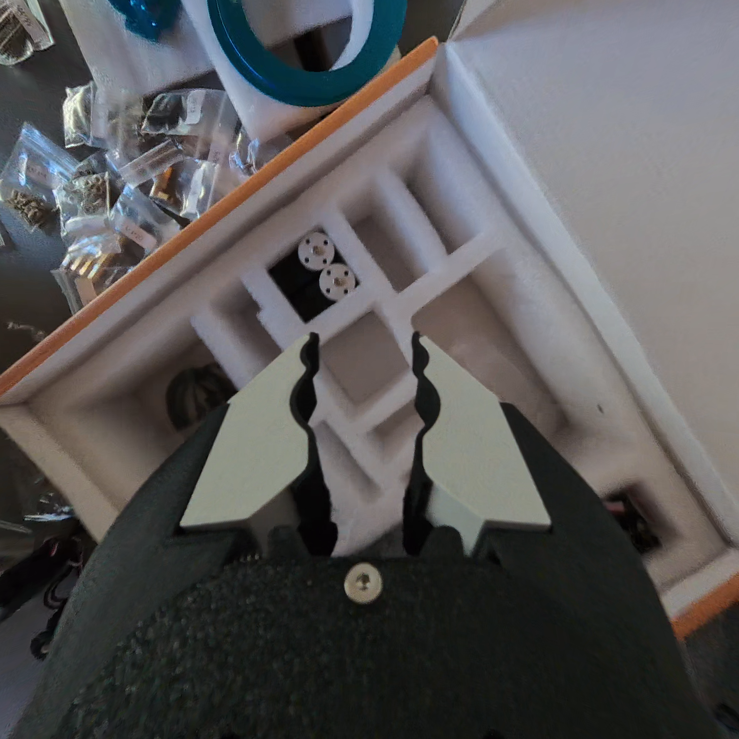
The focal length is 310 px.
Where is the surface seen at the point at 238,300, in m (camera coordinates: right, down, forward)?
(-0.077, -0.041, 0.183)

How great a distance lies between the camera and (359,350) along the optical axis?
0.227 meters

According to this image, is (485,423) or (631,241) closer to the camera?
(485,423)

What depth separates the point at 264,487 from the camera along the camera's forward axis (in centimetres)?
6.9

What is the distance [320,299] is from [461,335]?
4.23 inches

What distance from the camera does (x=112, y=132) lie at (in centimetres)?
21.3

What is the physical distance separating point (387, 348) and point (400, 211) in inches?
3.53

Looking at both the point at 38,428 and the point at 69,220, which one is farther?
the point at 69,220

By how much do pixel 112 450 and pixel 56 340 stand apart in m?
0.068

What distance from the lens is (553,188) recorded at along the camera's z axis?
15.1 cm

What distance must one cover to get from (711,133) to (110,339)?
0.313m

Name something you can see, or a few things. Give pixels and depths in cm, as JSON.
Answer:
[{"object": "motors", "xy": [328, 268], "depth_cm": 17.3}, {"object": "foam tray", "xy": [472, 248], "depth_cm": 17.3}]

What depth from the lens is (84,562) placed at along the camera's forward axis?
0.255 meters

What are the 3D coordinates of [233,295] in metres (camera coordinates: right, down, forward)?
(-0.078, -0.042, 0.178)

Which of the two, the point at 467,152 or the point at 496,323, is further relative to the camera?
the point at 496,323

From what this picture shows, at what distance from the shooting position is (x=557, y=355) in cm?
19.3

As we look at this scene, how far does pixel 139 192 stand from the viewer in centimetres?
21.5

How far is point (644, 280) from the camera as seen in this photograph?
15.5 cm
